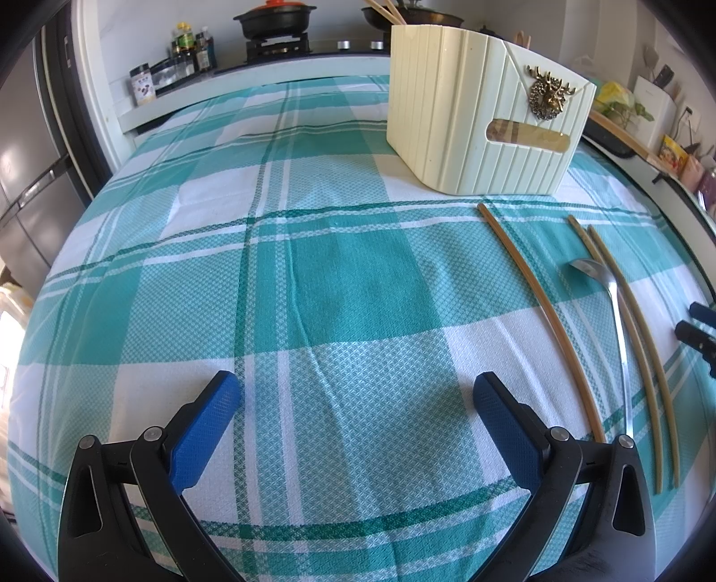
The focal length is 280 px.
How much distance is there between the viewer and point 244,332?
123 mm

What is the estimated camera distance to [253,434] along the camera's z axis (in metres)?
0.096

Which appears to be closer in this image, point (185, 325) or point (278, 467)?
point (278, 467)

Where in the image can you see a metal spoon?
[617, 313]

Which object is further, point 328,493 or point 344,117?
point 344,117

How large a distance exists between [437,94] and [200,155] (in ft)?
0.837

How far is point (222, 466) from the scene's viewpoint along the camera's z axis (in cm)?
8.6

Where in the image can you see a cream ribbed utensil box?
[474,112]

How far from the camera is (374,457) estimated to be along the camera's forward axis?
0.092 metres

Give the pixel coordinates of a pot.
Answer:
[275,17]

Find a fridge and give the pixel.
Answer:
(27,156)

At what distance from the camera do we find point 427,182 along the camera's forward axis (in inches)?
7.56

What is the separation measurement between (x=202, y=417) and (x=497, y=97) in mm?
223

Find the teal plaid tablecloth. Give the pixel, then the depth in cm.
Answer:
[313, 278], 14.2 cm

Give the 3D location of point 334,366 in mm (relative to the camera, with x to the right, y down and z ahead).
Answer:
(-9, 30, 114)

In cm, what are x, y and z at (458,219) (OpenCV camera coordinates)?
(6.9, -5.1, 17.0)

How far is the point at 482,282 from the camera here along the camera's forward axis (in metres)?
0.140

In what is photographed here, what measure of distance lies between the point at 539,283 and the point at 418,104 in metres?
0.150

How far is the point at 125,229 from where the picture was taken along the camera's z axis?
176 mm

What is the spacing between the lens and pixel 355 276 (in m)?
0.143

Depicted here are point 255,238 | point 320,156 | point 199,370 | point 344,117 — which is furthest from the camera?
point 344,117

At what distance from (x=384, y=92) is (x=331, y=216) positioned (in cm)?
36.9
